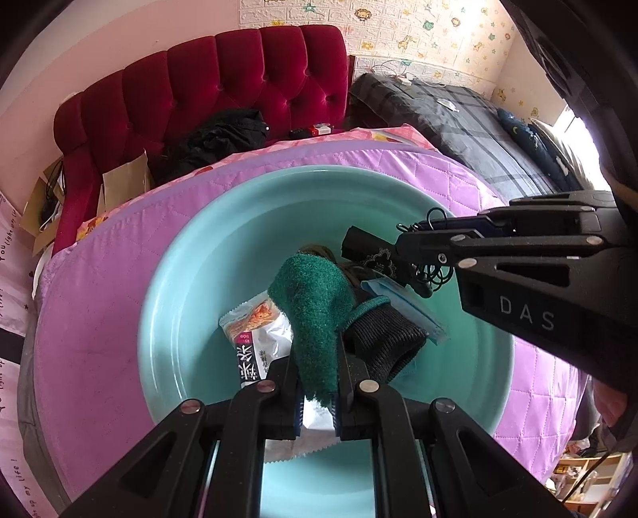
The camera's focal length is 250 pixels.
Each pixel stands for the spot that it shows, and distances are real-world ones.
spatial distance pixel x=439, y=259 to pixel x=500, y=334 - 105 mm.
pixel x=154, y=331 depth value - 131 mm.
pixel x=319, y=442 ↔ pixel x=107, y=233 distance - 358 mm.
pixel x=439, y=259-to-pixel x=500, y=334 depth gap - 37 mm.
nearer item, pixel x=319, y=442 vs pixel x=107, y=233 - Pixel x=319, y=442.
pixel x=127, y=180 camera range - 648 mm.
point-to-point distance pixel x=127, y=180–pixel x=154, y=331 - 862 mm.
